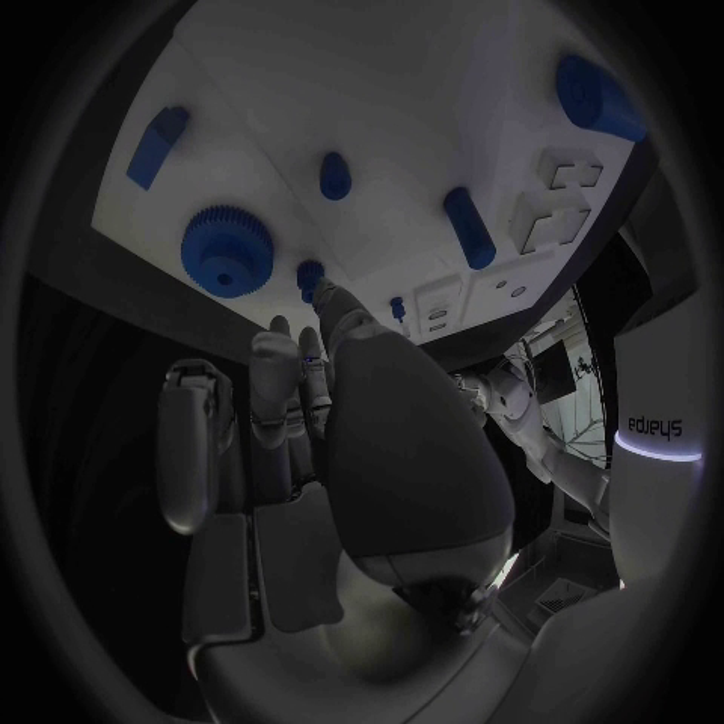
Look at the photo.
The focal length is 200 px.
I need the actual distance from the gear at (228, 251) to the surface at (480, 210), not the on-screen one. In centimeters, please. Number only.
15.7

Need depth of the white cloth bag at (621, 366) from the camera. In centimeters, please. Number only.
white cloth bag not visible

